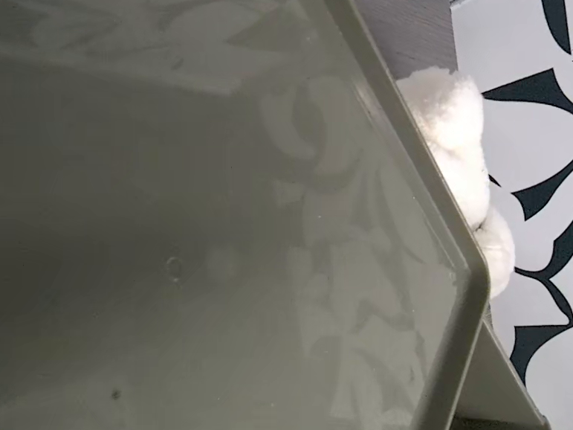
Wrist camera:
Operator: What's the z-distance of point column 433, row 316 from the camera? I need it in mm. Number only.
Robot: 182
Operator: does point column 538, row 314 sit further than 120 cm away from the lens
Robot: no
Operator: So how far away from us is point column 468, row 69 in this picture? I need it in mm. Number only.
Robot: 769
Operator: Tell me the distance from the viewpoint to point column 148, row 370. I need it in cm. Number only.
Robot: 10.7
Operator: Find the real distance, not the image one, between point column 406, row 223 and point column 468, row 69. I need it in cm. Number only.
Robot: 66.9
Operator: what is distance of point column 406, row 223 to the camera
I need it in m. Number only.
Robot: 0.178
